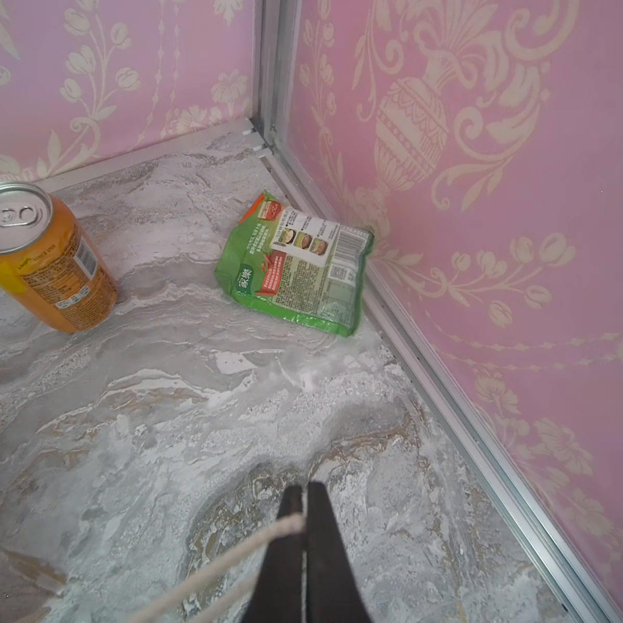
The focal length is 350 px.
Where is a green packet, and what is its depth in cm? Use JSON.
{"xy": [290, 267], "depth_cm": 34.7}
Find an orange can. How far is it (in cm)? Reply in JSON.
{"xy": [27, 245], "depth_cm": 21.5}
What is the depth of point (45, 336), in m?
0.31
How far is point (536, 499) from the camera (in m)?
0.34
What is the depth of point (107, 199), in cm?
37.2
